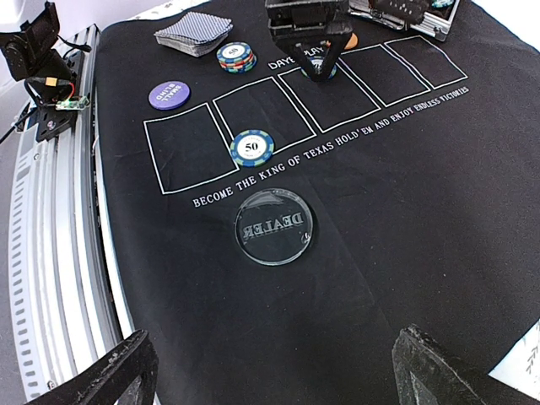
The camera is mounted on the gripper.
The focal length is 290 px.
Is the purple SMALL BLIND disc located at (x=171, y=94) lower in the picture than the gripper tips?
No.

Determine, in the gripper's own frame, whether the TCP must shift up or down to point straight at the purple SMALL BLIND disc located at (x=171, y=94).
Move up.

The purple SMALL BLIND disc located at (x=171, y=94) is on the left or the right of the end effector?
Left.

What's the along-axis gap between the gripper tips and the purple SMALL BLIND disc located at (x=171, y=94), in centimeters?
That'd be 25.4 cm.

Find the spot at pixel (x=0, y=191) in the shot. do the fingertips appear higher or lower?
The fingertips are lower in the shot.

